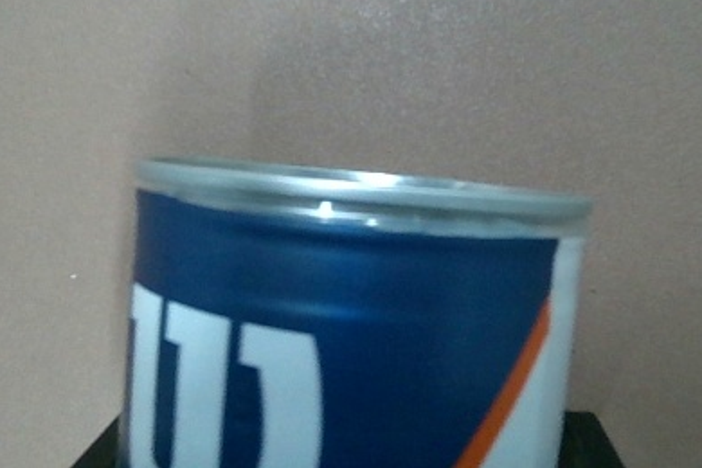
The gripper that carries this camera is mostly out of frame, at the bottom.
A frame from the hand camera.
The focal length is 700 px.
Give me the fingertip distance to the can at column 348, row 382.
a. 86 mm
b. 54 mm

a

